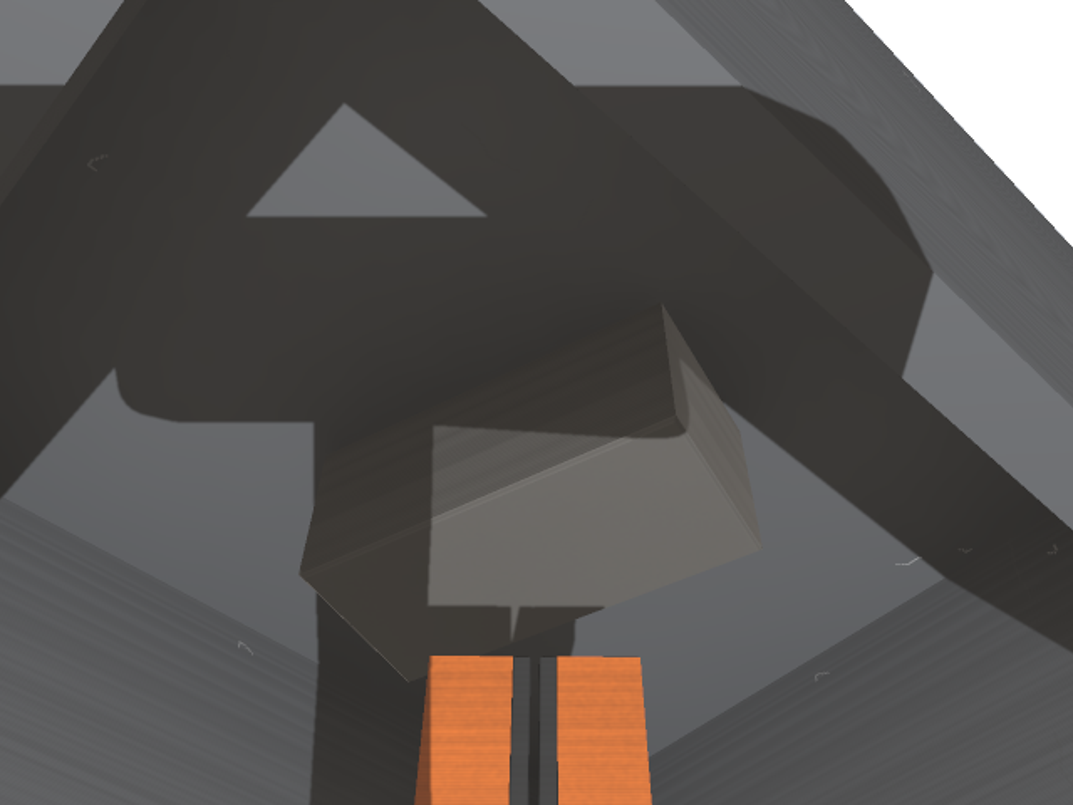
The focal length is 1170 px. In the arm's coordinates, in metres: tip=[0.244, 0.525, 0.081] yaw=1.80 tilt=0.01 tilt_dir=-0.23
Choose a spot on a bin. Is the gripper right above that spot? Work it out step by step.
Bin: at (446, 254)
Spot straight below the gripper: (536, 554)
Offset right in the picture ≈ -0.013 m
Offset up in the picture ≈ 0.032 m
Picture right, in the arm's axes = (cos(yaw), sin(yaw)) = (cos(1.80), sin(1.80)) = (-0.227, 0.974)
Picture up, in the arm's axes = (-sin(yaw), cos(yaw)) = (-0.974, -0.227)
Move = offset right · picture right + offset up · picture up = -0.013 · (-0.227, 0.974) + 0.032 · (-0.974, -0.227) = (-0.028, -0.020) m
New position = tip + move = (0.244, 0.525) + (-0.028, -0.020) = (0.216, 0.505) m
Length of the move = √((-0.028)² + (-0.020)²) = 0.034 m
Lined up (within 0.02 m)? 0.034 ≥ 0.02, so no
